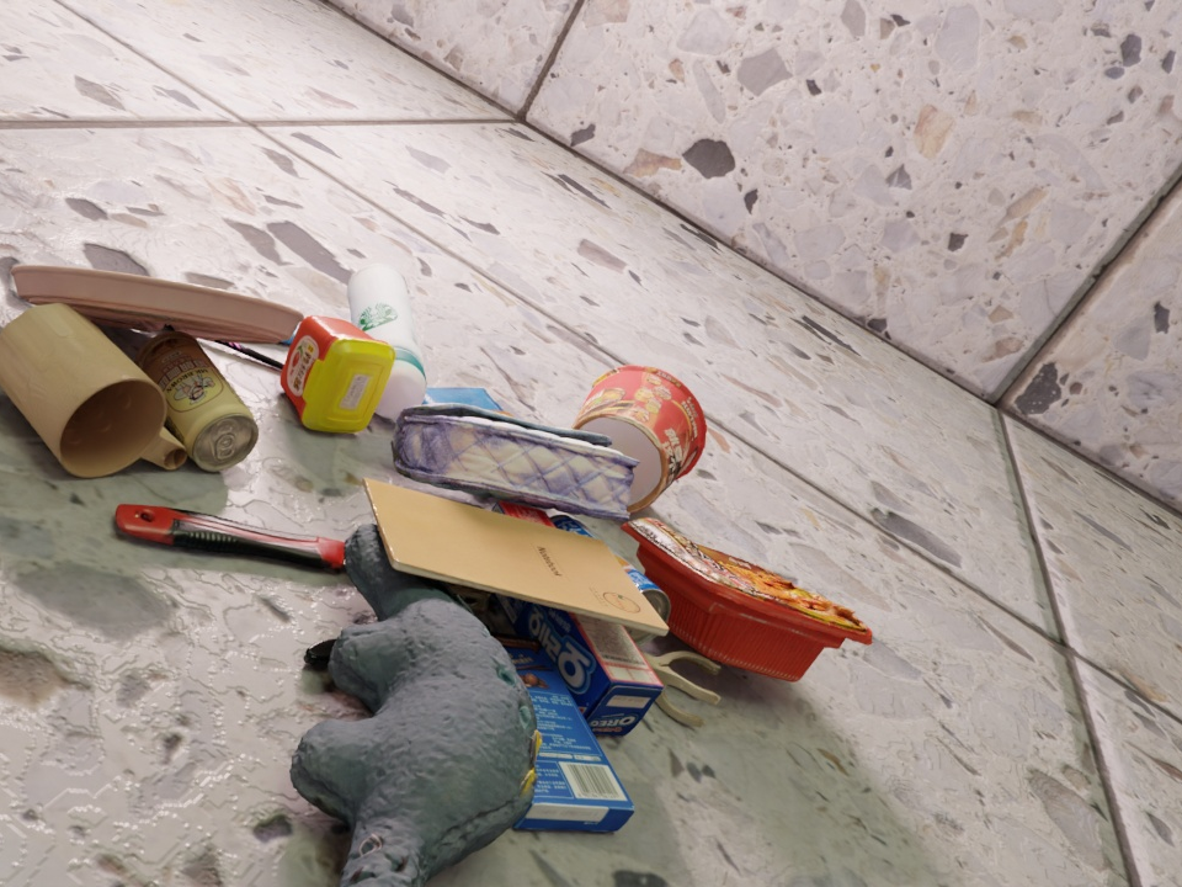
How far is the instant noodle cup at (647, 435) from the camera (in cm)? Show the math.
Opposite edges: (607, 371), (677, 478)
True size ≈ 13.0 cm
Size in the image = sqrt((677 - 607)^2 + (478 - 371)^2) = 128 px
Focal length ≈ 1130 px
Depth = focal length * true size / size in the image = 1130 * 13.0 / 128 = 114.8 cm
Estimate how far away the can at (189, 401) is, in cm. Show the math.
Opposite edges: (152, 337), (239, 462)
True size ≈ 12.0 cm
Size in the image = sqrt((239 - 152)^2 + (462 - 337)^2) = 152 px
Depth = focal length * true size / size in the image = 1130 * 12.0 / 152 = 89.2 cm
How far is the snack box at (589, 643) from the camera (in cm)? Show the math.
Opposite edges: (496, 505), (642, 718)
True size ≈ 20.0 cm
Size in the image = sqrt((642 - 496)^2 + (718 - 505)^2) = 258 px
Depth = focal length * true size / size in the image = 1130 * 20.0 / 258 = 87.6 cm
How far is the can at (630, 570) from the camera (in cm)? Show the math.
Opposite edges: (563, 512), (650, 638)
True size ≈ 12.6 cm
Size in the image = sqrt((650 - 563)^2 + (638 - 512)^2) = 153 px
Depth = focal length * true size / size in the image = 1130 * 12.6 / 153 = 93.1 cm
